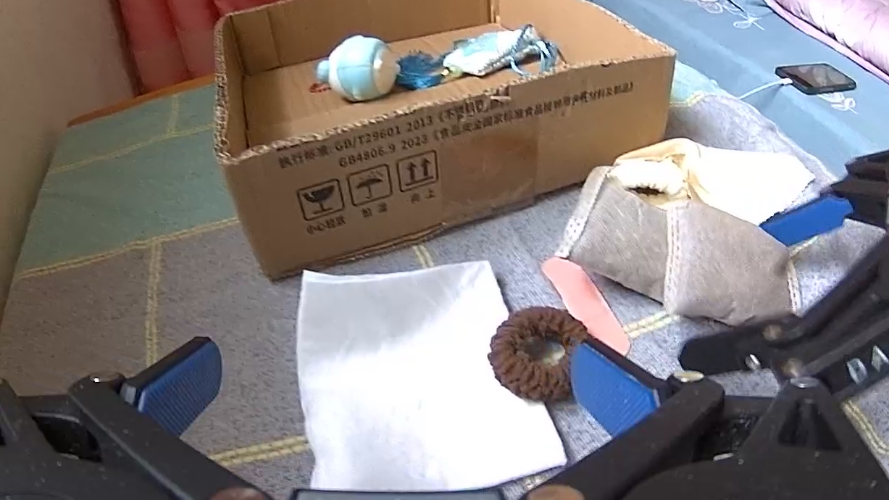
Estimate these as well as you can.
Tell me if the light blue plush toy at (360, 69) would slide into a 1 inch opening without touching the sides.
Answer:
No
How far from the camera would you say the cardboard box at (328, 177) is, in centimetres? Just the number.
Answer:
25
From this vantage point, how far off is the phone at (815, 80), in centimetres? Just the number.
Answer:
63
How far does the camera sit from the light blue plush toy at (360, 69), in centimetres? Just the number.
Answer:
35
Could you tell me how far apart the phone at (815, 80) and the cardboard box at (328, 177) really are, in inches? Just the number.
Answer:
31
